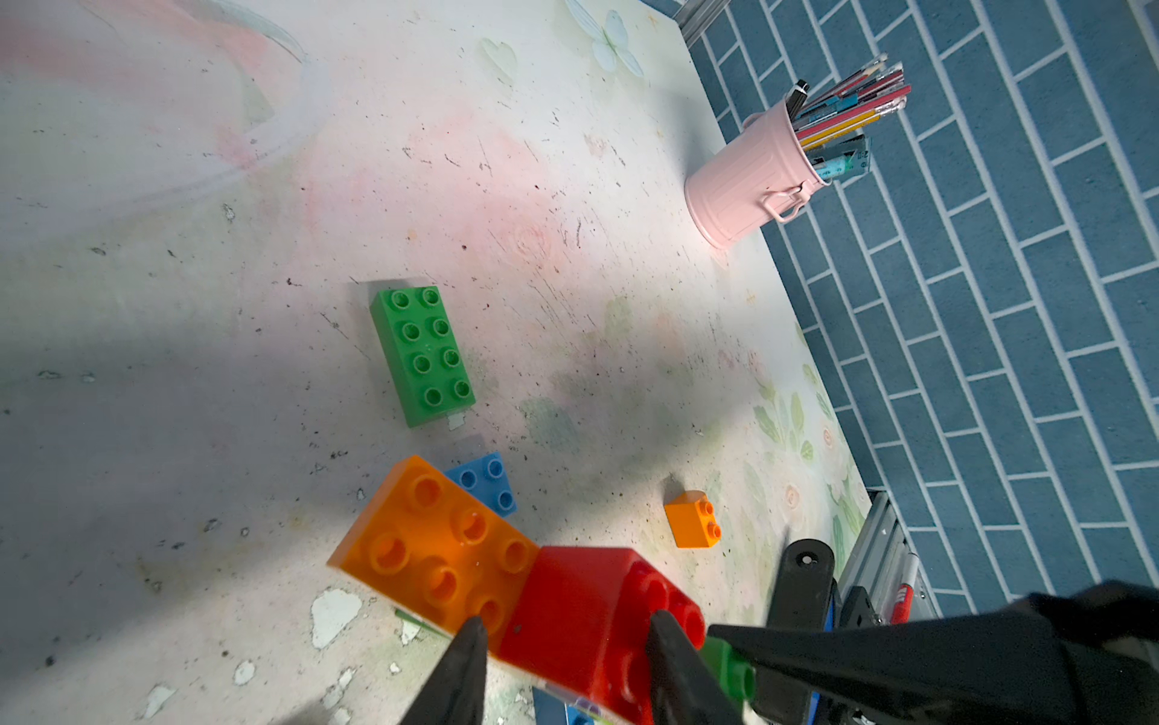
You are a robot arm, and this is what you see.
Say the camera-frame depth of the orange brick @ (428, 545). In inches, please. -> 4.1 in, roughly.
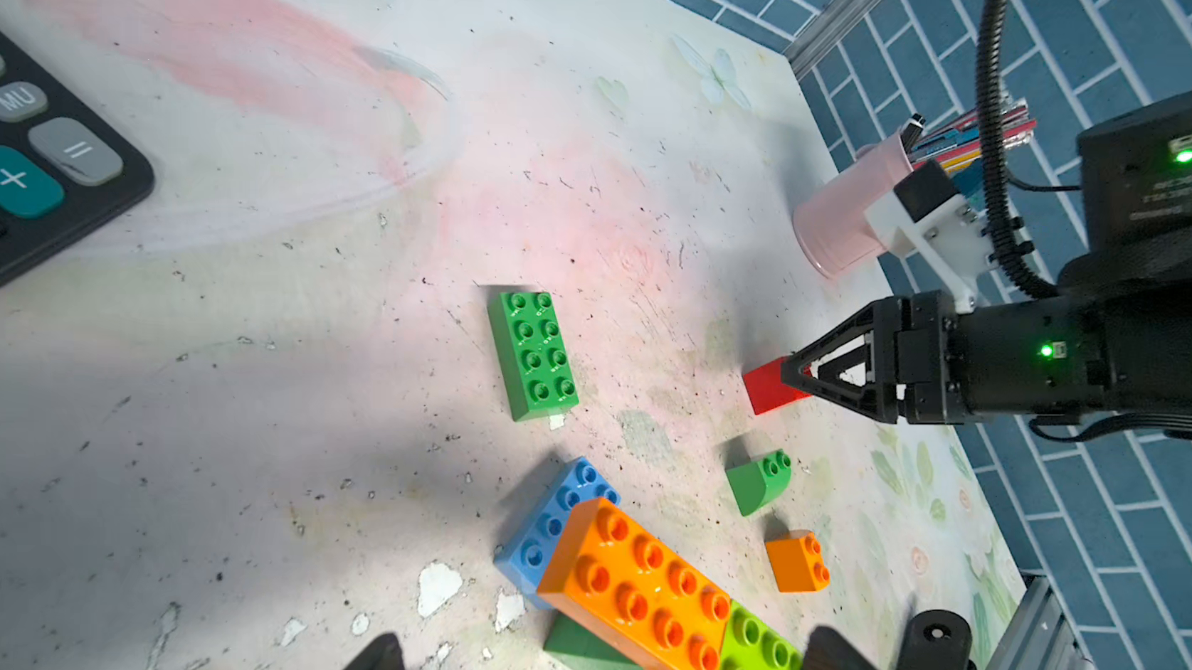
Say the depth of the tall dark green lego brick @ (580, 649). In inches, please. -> 8.0 in, roughly.
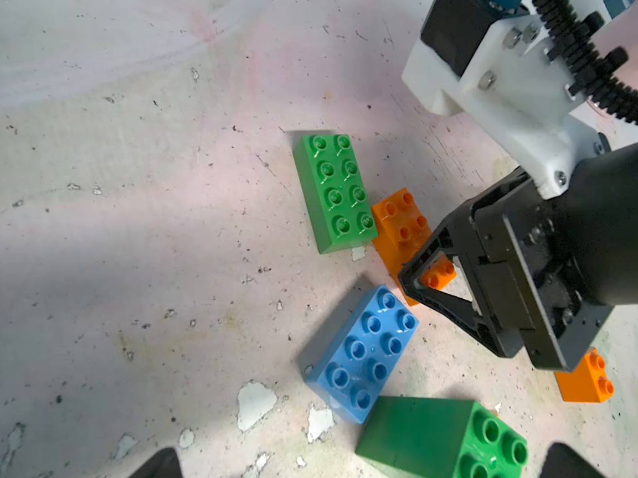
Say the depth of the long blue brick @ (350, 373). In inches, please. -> 7.3 in, roughly.
